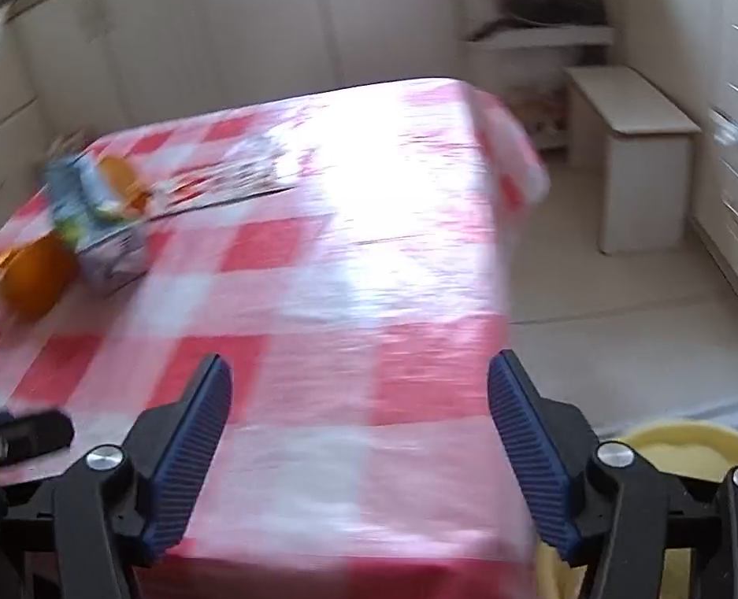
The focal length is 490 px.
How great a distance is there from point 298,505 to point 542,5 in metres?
1.199

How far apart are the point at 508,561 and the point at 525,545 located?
0.034ft

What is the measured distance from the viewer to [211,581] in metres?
0.146

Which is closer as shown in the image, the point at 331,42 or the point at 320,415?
the point at 320,415

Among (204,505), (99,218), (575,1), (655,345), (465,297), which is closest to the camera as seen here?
(204,505)

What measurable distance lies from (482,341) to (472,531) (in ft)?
0.291

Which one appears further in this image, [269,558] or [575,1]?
[575,1]

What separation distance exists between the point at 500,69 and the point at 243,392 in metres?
1.101

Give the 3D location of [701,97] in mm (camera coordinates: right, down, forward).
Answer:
(583, -329, 638)

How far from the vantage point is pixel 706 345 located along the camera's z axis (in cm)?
64.9

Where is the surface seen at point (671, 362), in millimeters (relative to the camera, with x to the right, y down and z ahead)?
(474, 112, 652)

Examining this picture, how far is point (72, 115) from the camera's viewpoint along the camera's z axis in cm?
139.1

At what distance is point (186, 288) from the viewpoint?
0.942 feet

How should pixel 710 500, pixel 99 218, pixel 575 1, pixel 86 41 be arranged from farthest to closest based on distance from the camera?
pixel 86 41, pixel 575 1, pixel 99 218, pixel 710 500

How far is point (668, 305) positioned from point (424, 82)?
58.3 cm

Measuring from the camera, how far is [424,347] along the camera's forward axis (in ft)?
0.698

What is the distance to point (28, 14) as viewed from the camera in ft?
3.698

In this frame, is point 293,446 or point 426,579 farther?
point 293,446

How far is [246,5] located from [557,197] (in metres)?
0.991

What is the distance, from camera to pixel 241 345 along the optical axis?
0.238 m

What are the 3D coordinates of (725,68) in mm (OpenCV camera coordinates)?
(563, -338, 537)

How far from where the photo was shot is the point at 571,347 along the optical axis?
28.56 inches

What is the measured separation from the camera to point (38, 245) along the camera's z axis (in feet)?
0.992
